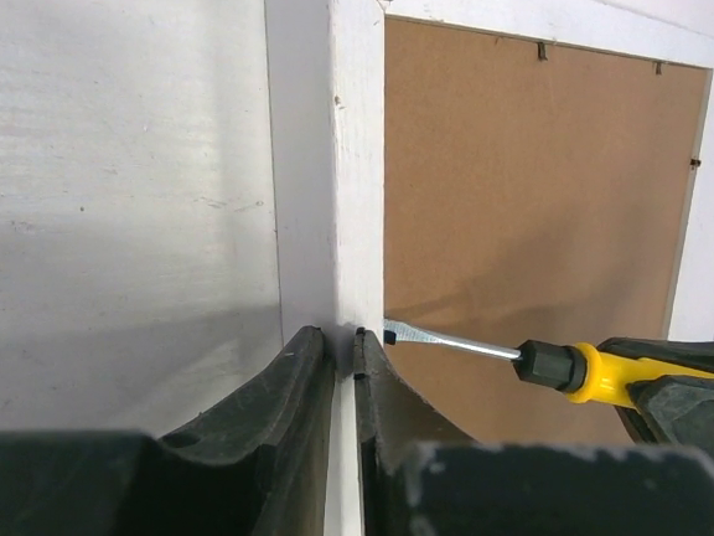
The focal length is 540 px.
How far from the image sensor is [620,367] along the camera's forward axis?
177 mm

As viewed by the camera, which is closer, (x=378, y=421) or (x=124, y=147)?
(x=378, y=421)

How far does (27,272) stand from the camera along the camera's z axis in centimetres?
10.9

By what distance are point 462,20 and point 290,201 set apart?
8.2cm

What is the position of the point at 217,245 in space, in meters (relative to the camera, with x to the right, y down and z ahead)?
(-0.036, -0.006, 0.139)

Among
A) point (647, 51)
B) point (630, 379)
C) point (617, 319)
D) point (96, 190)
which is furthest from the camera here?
point (617, 319)

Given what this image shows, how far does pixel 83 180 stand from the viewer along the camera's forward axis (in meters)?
0.113

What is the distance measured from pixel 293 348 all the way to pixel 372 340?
0.019 metres

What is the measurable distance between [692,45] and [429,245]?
0.294 m

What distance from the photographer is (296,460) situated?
0.270ft

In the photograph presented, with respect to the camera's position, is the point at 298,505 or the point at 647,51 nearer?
the point at 298,505

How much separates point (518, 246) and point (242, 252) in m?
0.131

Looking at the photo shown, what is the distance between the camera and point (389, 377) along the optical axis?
0.341 ft

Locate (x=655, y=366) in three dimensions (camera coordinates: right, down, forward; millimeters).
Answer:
(102, 34, 182)

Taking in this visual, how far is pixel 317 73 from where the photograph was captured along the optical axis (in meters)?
0.132

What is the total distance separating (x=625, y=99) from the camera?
0.920ft

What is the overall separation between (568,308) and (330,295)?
18.0 centimetres

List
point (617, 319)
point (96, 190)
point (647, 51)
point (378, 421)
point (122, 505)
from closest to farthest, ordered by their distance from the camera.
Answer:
point (122, 505) < point (378, 421) < point (96, 190) < point (647, 51) < point (617, 319)

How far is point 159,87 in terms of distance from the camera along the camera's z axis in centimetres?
12.0

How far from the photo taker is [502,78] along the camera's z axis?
19.5cm

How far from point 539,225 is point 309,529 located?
7.07 inches

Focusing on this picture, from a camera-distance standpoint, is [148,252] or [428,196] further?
[428,196]

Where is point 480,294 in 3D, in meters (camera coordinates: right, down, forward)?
(0.050, 0.011, 0.215)
